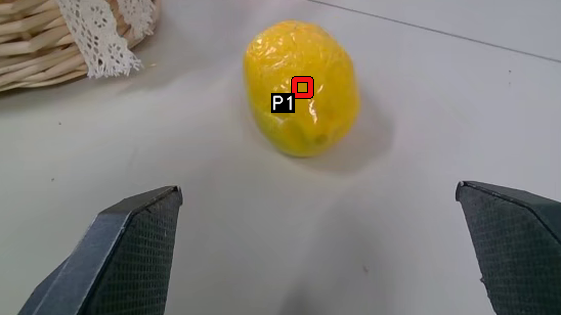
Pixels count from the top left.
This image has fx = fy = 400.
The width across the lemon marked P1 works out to 5.0 centimetres.
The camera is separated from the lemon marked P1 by 17.2 centimetres.
